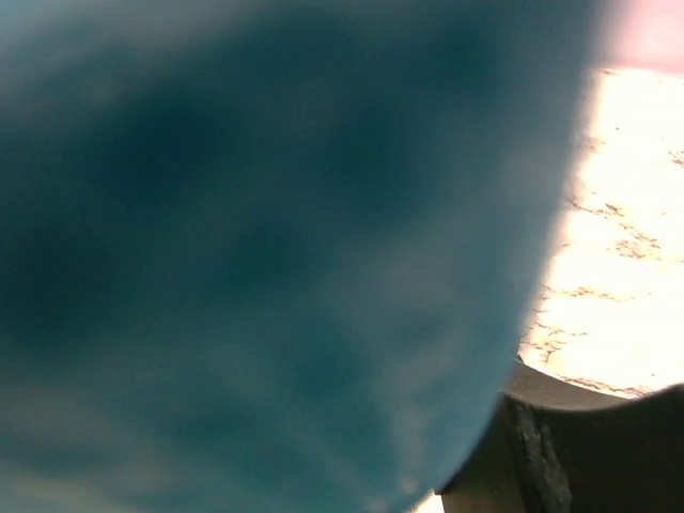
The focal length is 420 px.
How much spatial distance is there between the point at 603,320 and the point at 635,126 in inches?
9.90

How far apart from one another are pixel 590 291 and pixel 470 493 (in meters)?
0.43

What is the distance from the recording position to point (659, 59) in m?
0.51

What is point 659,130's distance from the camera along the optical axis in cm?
48.8

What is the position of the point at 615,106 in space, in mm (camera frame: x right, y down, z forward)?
(338, -191, 519)

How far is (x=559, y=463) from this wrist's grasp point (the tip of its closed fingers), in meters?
0.10

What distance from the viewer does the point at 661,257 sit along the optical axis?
429mm

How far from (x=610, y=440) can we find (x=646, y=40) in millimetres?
641

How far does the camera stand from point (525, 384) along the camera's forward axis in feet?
0.25

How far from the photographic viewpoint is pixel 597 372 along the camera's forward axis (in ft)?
1.32

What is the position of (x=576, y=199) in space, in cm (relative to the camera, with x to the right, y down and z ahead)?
(26.9, -6.9, 48.3)

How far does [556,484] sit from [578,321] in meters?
0.43

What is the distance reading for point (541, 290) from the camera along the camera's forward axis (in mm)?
451

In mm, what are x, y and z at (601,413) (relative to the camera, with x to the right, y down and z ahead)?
(26, 15, 41)

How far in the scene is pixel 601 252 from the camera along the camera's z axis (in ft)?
1.47

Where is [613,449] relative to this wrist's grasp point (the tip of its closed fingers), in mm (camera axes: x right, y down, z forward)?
(32, -1, -109)

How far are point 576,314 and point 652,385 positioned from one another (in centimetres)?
8.8

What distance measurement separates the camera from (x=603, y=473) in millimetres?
42

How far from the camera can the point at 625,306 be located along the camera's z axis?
1.375 ft
